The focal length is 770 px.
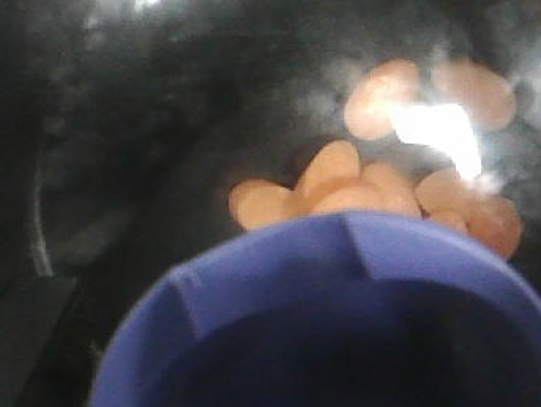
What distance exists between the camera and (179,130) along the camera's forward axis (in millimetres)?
218

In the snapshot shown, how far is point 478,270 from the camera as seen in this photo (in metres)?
0.087

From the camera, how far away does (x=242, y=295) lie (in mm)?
88

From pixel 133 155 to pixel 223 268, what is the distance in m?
0.135

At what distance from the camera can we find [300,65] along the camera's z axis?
22.5 cm

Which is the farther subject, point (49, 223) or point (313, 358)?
point (49, 223)

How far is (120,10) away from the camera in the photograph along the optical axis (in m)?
0.184

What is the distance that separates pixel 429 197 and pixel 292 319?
0.467 ft

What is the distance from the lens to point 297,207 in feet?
0.760

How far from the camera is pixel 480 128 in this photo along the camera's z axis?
21.9 centimetres

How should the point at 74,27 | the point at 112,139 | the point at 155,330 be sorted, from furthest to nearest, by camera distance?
the point at 112,139
the point at 74,27
the point at 155,330

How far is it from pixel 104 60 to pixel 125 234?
0.176 feet

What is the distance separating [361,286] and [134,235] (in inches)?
5.66

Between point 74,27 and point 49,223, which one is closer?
point 74,27

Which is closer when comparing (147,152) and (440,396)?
(440,396)

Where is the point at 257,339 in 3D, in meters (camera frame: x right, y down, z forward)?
(-0.001, 0.016, 0.092)

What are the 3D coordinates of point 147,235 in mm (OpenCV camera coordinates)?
(-35, 9, 224)

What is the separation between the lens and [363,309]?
91 millimetres

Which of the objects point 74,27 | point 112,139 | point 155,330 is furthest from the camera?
point 112,139

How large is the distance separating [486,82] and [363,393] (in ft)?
0.455

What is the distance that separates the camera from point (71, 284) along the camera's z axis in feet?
0.348

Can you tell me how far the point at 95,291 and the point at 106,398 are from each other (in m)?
0.139

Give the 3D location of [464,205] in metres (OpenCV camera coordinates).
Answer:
(0.056, 0.001, 0.223)
